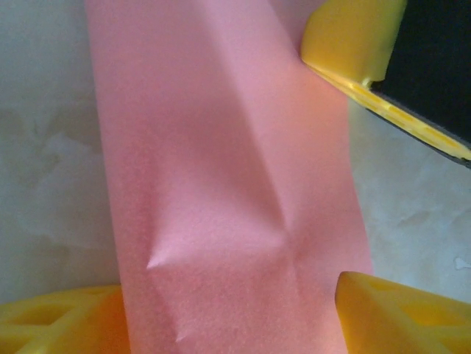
Q: how far do the fingers have to go forward to get to the thin salmon-pink paper sheet at column 238, row 223
A: Approximately 0.011 m
Q: What move in the plane perpendicular to the gripper's axis makes the tool tip face the thin salmon-pink paper sheet at column 238, row 223 head-on?
A: 0.002 m right and 0.017 m up
